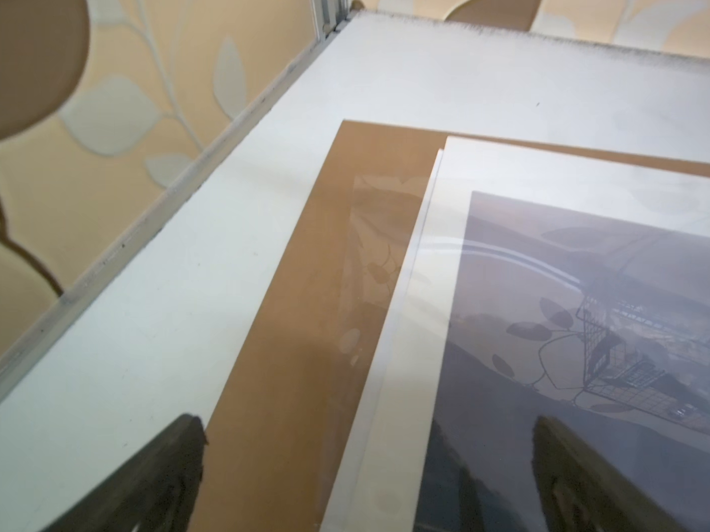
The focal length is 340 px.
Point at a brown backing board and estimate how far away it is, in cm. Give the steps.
Position in the image: (306, 307)
Edges: (256, 315), (373, 356)
Span in the image = sqrt((373 - 256)^2 + (356 - 315)^2) = 124 px
True span: about 6.8 cm
Distance = focal length * true span / span in the image = 340 * 6.8 / 124 = 18.6 cm
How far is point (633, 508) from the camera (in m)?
0.062
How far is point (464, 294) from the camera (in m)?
0.185
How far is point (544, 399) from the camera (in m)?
0.153
